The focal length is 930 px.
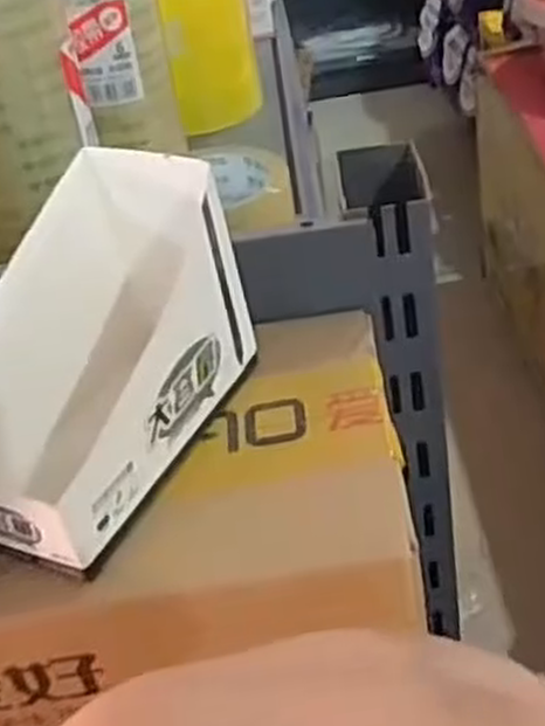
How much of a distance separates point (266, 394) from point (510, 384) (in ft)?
5.727

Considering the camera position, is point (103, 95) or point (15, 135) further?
point (103, 95)

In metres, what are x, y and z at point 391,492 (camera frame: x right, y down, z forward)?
(0.045, 0.048, 0.350)

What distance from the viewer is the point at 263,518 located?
0.354 meters

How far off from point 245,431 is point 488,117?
6.654 feet

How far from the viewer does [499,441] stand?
2012mm

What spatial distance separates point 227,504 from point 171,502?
2.2cm

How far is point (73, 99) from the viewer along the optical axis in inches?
24.07

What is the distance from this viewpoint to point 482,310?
225.1 cm

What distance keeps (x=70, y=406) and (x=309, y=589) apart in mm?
137

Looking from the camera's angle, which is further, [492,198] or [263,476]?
[492,198]

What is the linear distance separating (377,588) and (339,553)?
0.058 feet

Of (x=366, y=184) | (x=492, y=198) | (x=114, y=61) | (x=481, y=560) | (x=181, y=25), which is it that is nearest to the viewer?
(x=366, y=184)

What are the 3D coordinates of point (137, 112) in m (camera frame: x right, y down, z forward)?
(-0.101, -0.188, 0.703)

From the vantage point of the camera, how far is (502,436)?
2015mm

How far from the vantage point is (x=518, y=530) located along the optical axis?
198.5 centimetres

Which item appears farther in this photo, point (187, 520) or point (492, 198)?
point (492, 198)

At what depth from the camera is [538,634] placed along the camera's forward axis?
1.947 metres

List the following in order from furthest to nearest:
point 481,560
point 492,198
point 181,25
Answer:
point 492,198 → point 481,560 → point 181,25

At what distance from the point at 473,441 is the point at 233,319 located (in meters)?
1.702

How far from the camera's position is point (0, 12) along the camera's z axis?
55.6 centimetres

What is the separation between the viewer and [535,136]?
5.855 feet

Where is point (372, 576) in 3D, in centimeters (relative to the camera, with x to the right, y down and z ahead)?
(3.5, 7.4, 33.0)
